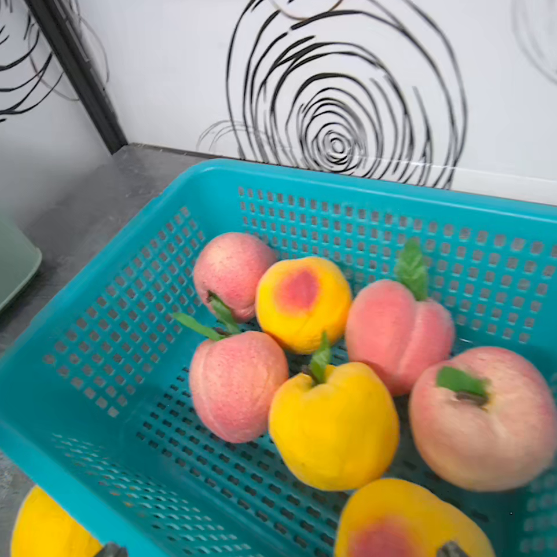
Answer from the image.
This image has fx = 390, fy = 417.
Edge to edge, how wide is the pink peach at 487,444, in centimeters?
7.4cm

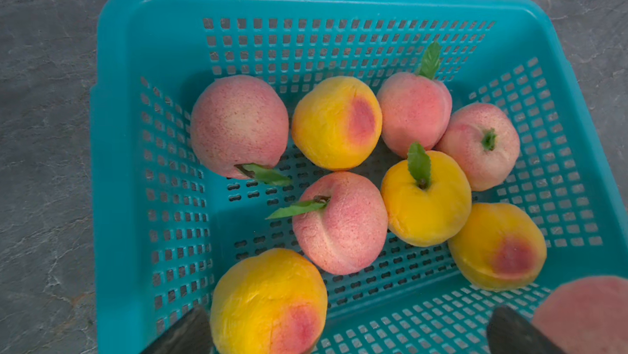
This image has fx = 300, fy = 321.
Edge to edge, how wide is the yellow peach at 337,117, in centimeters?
7.1cm

